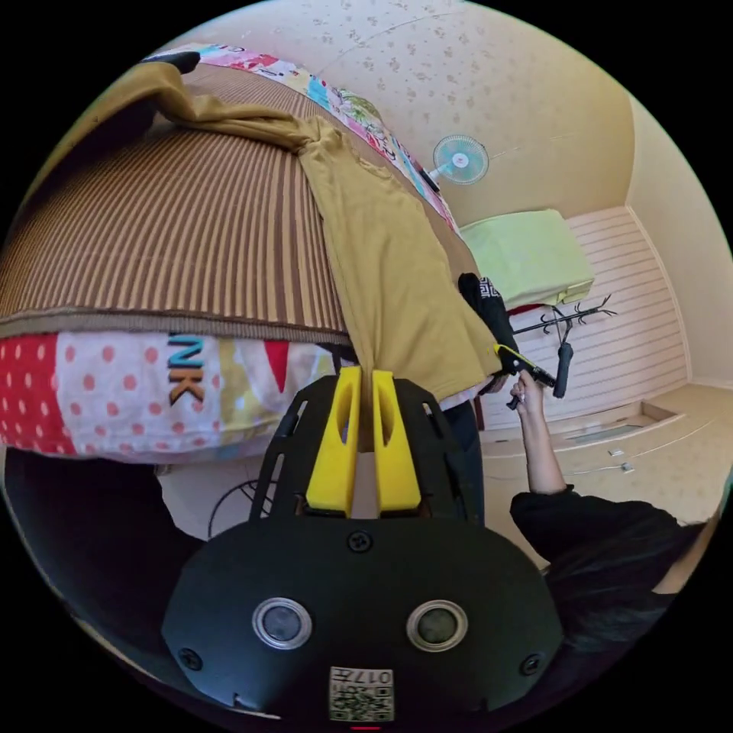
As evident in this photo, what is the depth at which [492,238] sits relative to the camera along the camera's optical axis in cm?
202.7

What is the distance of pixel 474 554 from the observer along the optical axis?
0.042 m

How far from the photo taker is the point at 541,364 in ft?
7.125

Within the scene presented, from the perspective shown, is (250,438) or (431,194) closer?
(250,438)

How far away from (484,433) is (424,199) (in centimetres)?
273.0

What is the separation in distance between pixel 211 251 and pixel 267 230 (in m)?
0.075

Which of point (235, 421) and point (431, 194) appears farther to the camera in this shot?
point (431, 194)

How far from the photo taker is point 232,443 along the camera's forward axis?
0.525 ft

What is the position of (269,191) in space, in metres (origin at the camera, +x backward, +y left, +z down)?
(-0.195, 0.125, -0.230)

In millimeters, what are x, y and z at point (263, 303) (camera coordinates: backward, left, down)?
(-172, 94, -62)

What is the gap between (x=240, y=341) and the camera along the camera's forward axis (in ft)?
0.516

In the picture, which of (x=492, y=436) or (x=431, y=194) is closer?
(x=431, y=194)

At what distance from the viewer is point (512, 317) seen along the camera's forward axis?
237.0 cm

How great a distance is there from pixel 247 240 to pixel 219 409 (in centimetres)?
16.0

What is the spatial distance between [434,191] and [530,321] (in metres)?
1.936

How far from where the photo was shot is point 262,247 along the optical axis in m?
0.180

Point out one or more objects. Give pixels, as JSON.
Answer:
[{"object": "yellow thermal shirt", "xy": [382, 252]}, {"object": "coat rack", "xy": [565, 321]}, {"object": "brown striped mat", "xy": [191, 229]}]

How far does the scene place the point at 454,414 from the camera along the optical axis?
0.556 m
